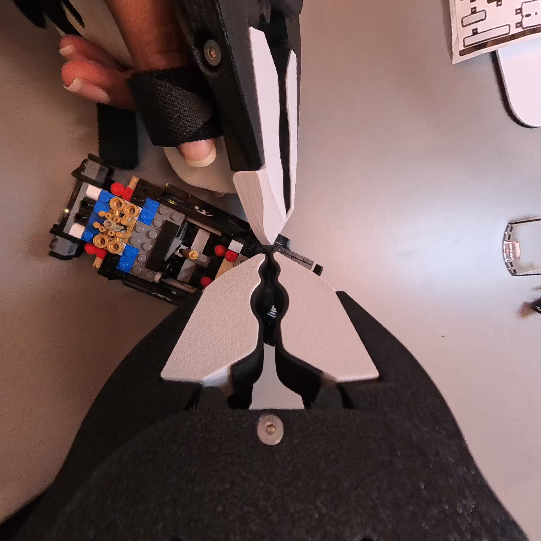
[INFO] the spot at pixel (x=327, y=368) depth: 7 centimeters
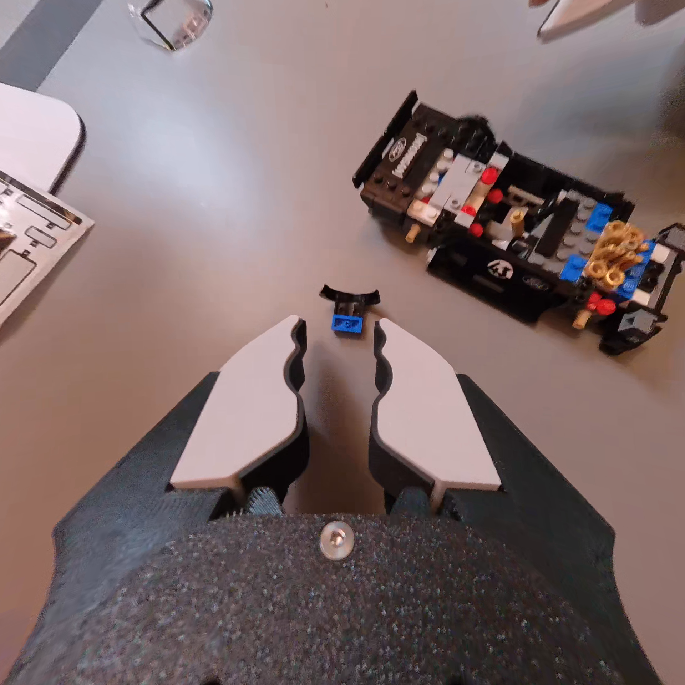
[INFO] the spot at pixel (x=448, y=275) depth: 16 centimeters
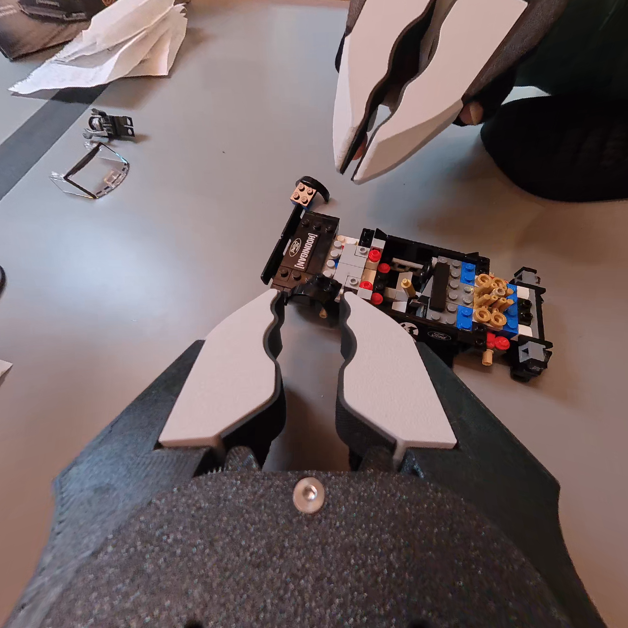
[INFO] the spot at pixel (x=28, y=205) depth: 21 centimeters
